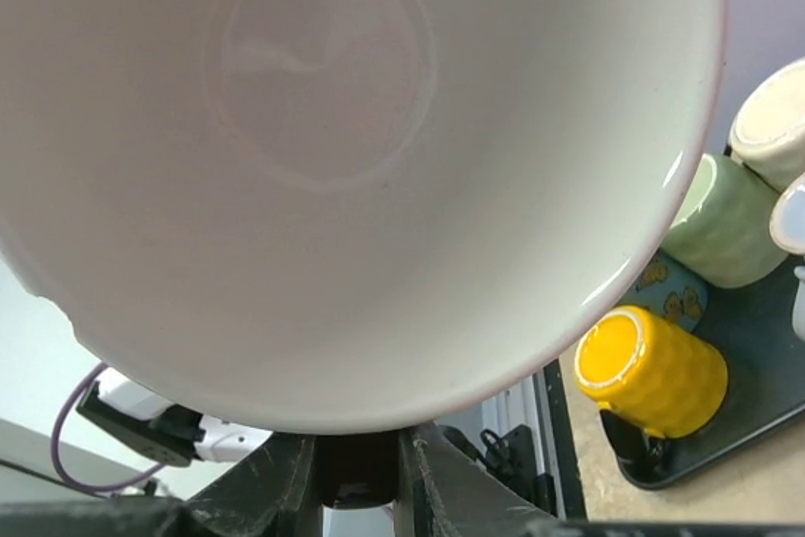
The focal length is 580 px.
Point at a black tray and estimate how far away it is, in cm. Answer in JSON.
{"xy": [776, 372], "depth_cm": 42.0}
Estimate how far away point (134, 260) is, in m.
0.11
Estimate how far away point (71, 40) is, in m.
0.11
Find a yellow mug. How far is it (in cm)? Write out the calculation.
Position in the image: (647, 372)
Endpoints: (625, 420), (675, 326)
Size in the image = √((675 − 625)² + (420 − 326)²) = 106 px
Real size ≈ 8.3 cm
Depth = focal length × real size ÷ size in the image = 580 × 8.3 ÷ 106 = 45.4 cm
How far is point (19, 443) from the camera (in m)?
2.63
